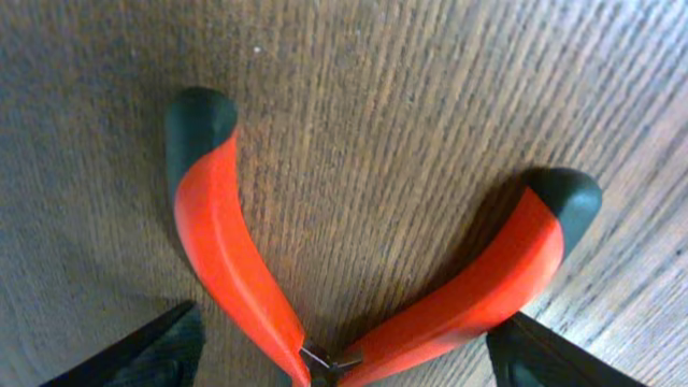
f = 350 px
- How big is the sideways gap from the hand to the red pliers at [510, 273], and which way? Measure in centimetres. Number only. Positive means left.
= -3.7
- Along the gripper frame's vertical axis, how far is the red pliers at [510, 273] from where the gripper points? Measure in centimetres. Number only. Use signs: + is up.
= 2.4
